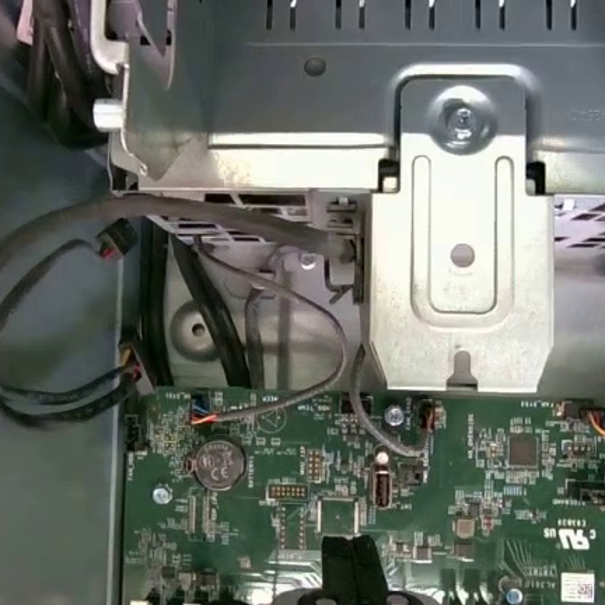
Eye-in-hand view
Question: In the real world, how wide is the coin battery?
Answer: 20 millimetres, roughly.

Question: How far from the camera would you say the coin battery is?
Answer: That's 221 millimetres.

